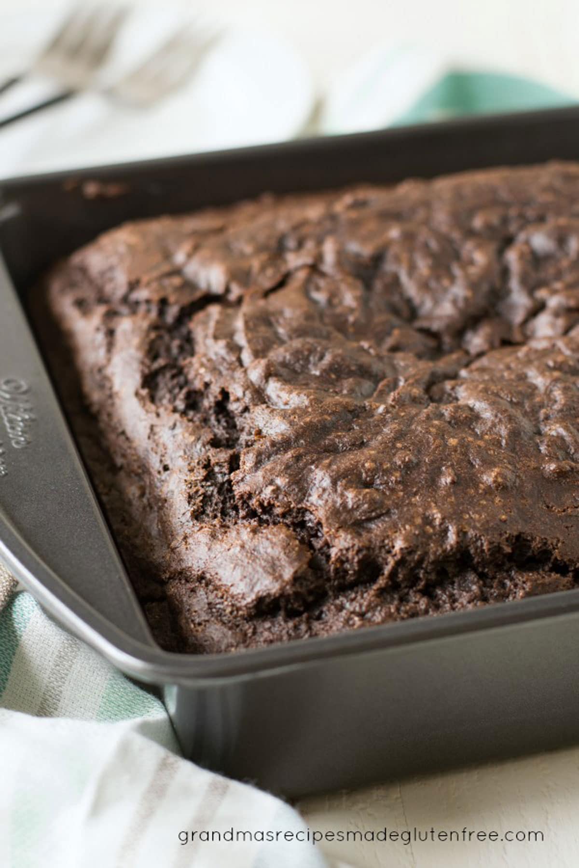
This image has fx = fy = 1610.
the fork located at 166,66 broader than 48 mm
nope
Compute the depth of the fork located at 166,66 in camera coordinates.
855 mm
